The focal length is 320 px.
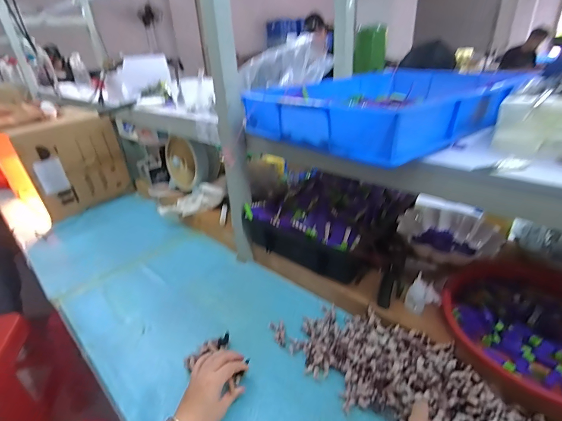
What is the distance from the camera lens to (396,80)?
89.5 centimetres

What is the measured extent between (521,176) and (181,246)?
2.720 ft

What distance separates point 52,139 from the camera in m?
1.068

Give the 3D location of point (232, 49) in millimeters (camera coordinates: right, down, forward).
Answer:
(-97, -322, 638)

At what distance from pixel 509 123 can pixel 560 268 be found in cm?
34.1

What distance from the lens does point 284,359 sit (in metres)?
0.592

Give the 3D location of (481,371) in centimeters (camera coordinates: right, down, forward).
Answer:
(31.9, 25.6, 50.8)

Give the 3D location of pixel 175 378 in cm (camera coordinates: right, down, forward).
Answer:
(-19.0, 30.2, 57.2)

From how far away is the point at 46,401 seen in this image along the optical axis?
117.8 centimetres

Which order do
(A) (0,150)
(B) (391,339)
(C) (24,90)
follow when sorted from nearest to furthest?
(B) (391,339) → (A) (0,150) → (C) (24,90)

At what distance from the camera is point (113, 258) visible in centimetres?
93.2

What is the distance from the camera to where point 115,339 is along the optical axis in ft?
2.181

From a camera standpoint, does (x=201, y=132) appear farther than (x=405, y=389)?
Yes

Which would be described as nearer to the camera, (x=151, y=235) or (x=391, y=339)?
(x=391, y=339)

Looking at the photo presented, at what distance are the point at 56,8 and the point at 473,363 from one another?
9.397ft

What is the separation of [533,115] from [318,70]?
0.450 meters

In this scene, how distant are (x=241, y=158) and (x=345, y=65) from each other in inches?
17.07

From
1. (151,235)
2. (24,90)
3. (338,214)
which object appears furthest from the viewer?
(24,90)

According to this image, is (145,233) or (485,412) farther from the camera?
(145,233)

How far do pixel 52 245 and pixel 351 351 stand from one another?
0.980 meters

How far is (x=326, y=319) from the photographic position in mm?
656

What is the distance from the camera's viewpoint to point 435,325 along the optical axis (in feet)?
1.860

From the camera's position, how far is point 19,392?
1.127 m
